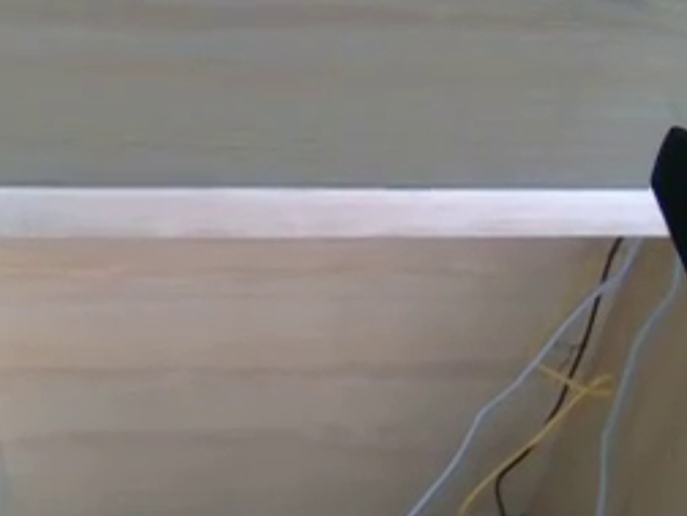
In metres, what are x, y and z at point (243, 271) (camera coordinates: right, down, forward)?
(-0.098, 0.014, 0.897)

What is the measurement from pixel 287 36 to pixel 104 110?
0.09 meters

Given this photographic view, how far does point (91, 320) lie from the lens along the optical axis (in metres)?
0.91

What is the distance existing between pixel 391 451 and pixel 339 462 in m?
0.07

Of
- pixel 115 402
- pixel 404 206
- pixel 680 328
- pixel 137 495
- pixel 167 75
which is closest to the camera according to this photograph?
pixel 404 206

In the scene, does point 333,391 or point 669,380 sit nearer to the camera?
point 669,380

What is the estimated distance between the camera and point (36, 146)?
0.853 ft

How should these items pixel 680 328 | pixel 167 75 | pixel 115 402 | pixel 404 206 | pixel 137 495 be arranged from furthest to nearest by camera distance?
pixel 137 495
pixel 115 402
pixel 680 328
pixel 167 75
pixel 404 206

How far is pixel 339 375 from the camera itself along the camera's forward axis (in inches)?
40.61

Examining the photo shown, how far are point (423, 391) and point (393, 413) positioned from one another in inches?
1.96

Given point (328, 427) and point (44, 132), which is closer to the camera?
point (44, 132)

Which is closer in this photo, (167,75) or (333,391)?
(167,75)

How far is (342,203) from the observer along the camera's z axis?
0.857 ft

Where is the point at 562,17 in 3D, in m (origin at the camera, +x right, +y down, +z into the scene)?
(0.091, -0.100, 0.376)

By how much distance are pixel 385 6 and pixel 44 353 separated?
2.260 ft

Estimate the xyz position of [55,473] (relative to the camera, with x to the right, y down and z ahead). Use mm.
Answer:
(-349, 263, 1088)

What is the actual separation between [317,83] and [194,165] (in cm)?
6.7

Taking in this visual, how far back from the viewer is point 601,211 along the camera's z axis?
0.28 metres

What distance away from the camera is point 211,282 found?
901mm

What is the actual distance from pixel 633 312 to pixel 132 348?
525mm

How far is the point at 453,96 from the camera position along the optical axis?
31.3 cm

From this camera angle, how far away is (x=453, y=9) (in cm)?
36.9

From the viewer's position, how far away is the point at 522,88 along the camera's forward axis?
322 millimetres
